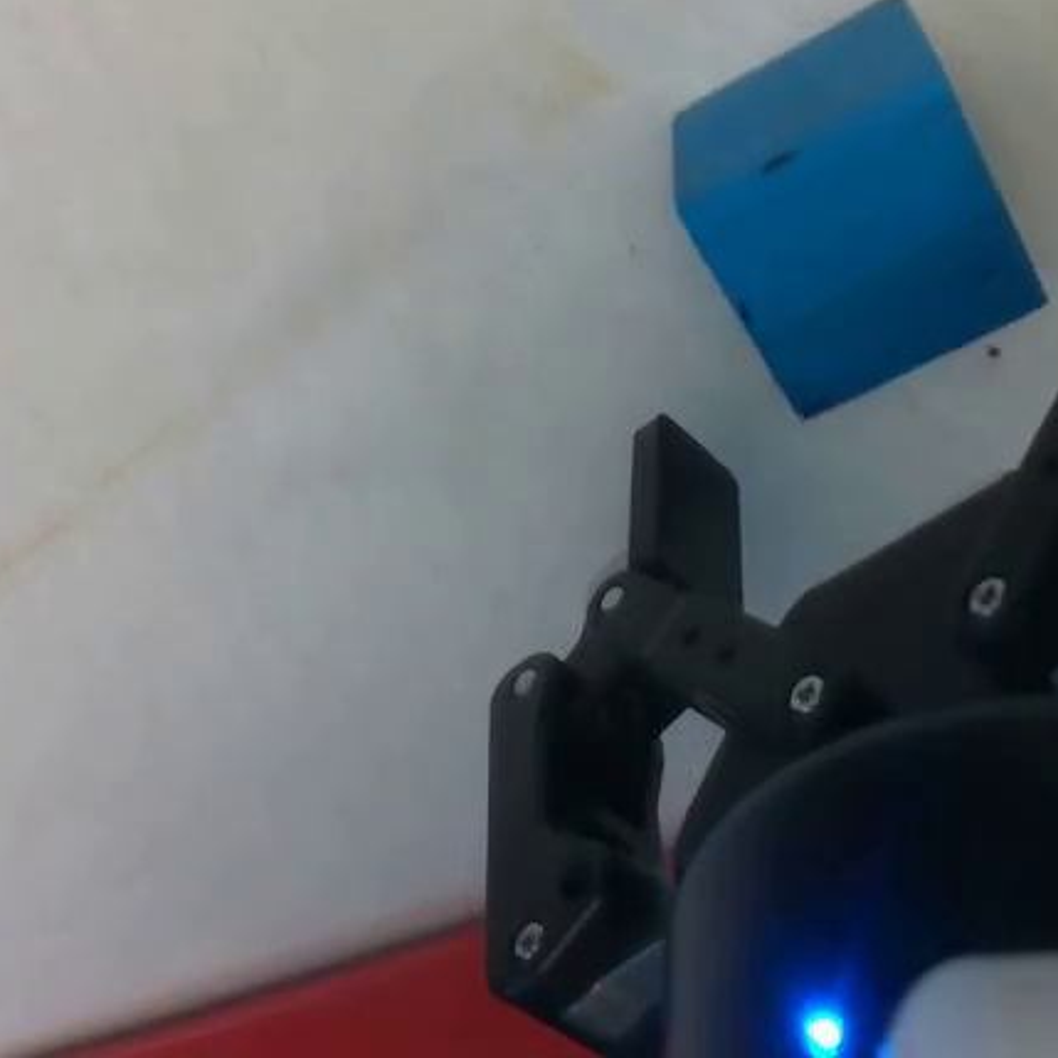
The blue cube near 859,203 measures 5 cm across.
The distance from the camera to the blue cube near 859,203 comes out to 24 cm.
